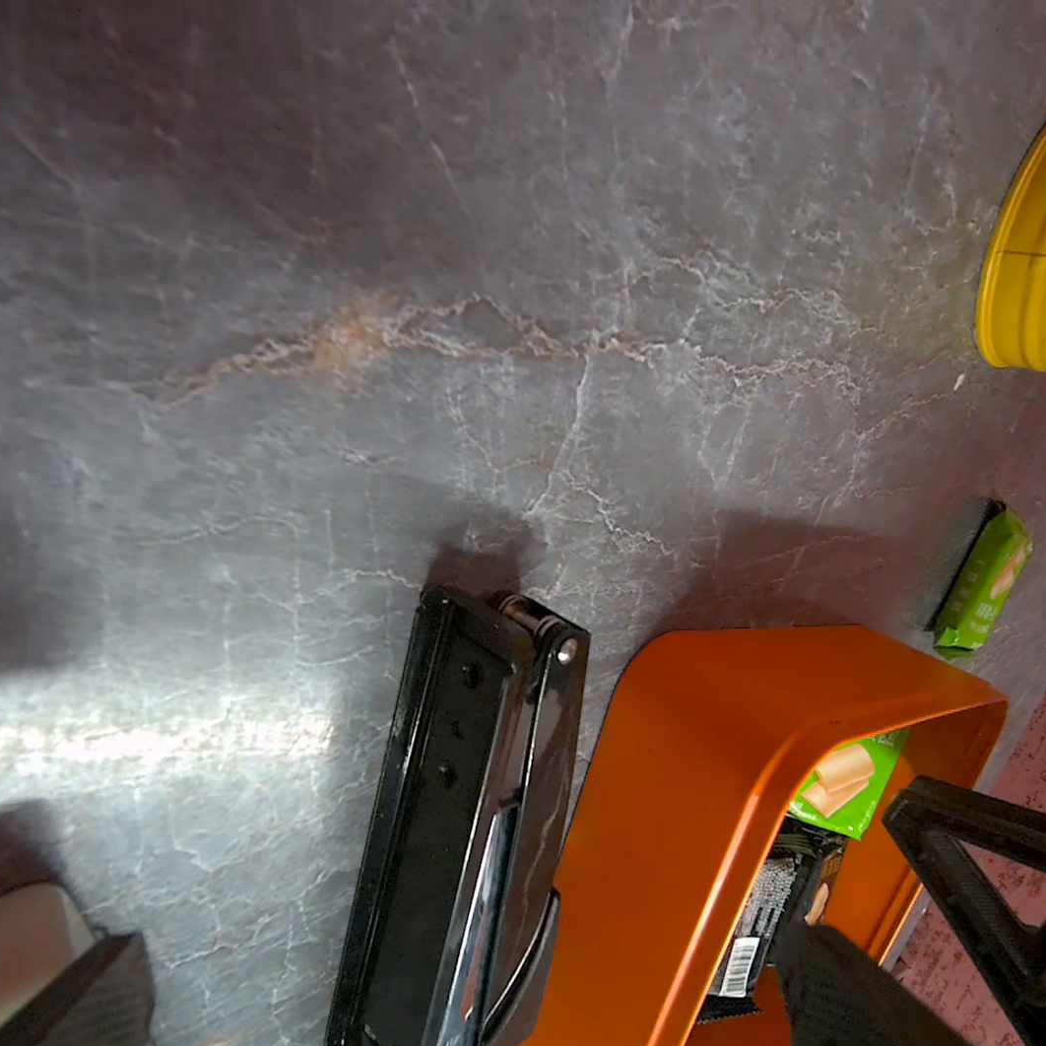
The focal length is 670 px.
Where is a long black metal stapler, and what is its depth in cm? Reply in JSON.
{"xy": [448, 871], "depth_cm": 15.9}
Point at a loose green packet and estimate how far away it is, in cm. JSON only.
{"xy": [980, 581], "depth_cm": 34.6}
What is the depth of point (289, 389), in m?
0.122
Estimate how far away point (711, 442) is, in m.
0.198
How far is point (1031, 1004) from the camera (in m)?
0.210
